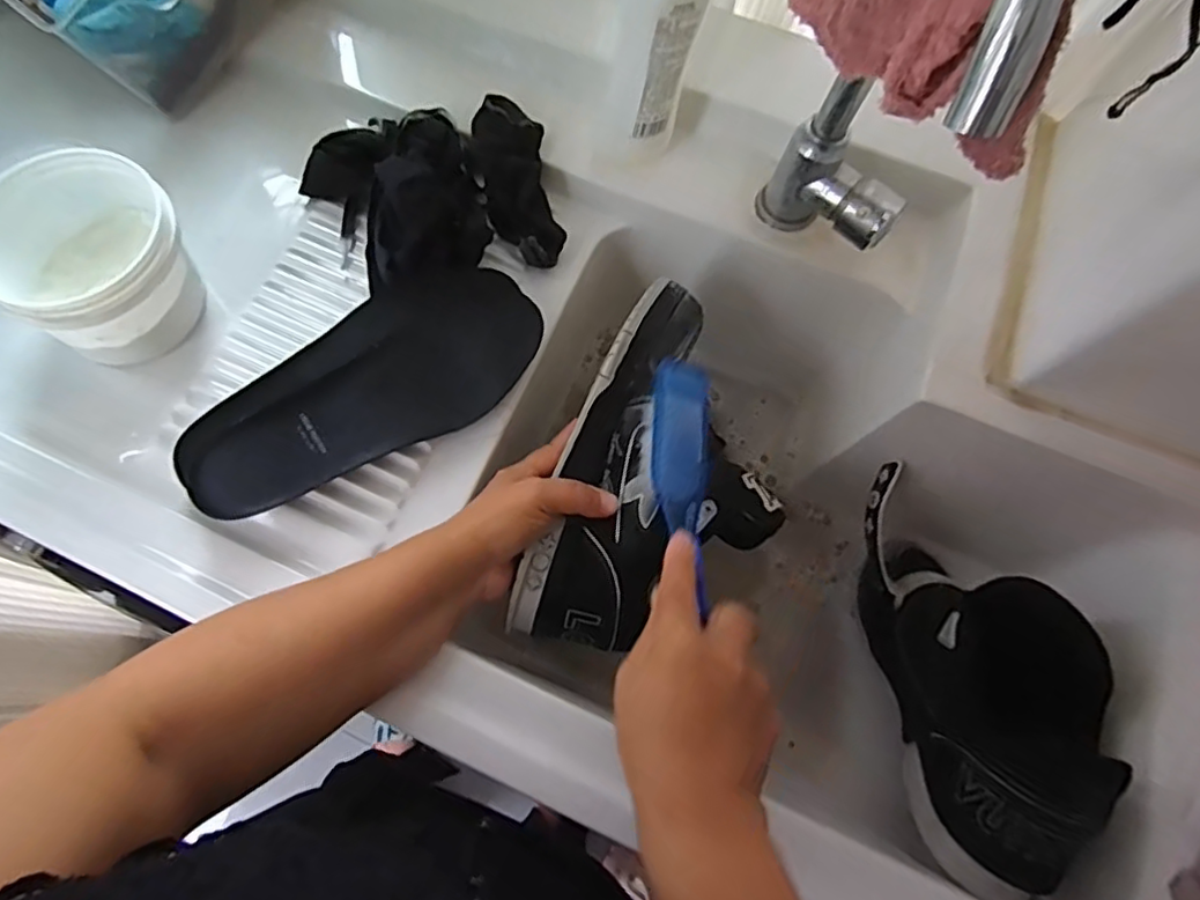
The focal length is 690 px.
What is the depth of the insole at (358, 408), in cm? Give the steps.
Edges: (173, 465), (540, 310)
Real size ≈ 28.5 cm
Size in pixels = √((540 - 173)² + (465 - 310)²) = 398 px
Distance = focal length × real size / size in pixels = 690 × 28.5 / 398 = 49.4 cm
